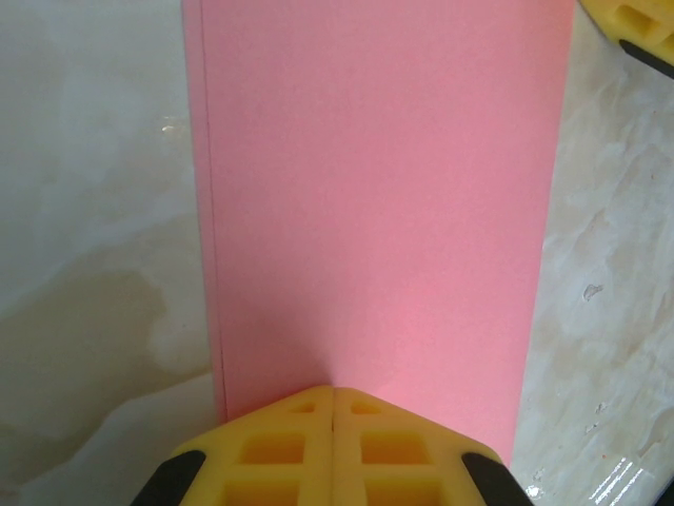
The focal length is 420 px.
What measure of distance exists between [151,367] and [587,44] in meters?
0.130

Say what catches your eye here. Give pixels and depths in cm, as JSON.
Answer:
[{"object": "narrow two-layer rectangle", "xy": [378, 190], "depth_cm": 8.4}]

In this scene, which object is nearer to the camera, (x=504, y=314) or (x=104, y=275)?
(x=104, y=275)

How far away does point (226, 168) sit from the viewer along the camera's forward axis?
6.7 centimetres

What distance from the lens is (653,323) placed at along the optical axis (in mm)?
192

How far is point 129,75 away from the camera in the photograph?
0.057 metres

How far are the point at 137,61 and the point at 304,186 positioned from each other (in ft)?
0.105

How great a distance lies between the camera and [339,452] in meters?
0.063

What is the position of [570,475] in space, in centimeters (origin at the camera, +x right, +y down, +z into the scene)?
(10.9, 10.0, 18.6)

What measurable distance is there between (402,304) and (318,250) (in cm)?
2.8

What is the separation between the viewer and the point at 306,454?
0.063 metres

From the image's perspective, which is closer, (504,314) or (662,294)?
(504,314)

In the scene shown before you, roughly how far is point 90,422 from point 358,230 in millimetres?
58

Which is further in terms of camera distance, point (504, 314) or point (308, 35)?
point (504, 314)

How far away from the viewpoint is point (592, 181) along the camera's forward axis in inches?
5.09

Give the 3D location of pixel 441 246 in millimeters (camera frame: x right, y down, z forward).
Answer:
(27, -2, 99)

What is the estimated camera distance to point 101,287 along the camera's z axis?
62mm

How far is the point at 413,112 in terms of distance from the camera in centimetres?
8.4
